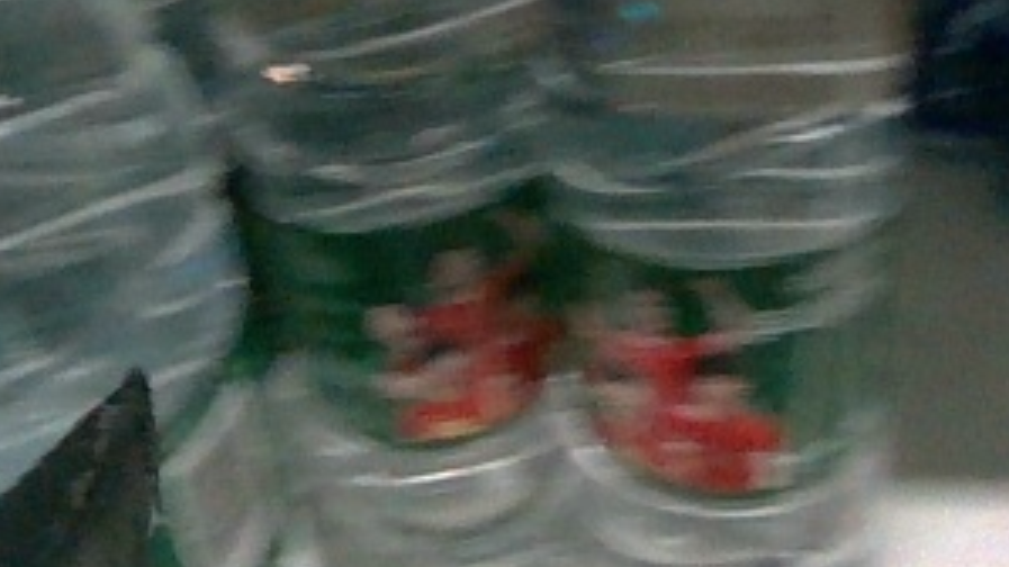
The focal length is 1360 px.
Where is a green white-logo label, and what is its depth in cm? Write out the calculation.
Location: (730, 376)
Edges: (586, 372), (890, 361)
Span in the image = sqrt((890 - 586)^2 + (372 - 361)^2) = 304 px
True span: about 5.6 cm
Depth = focal length * true span / span in the image = 1360 * 5.6 / 304 = 25.1 cm
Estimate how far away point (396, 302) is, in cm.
24.9
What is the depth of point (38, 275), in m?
0.188
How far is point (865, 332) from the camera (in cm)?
23.8
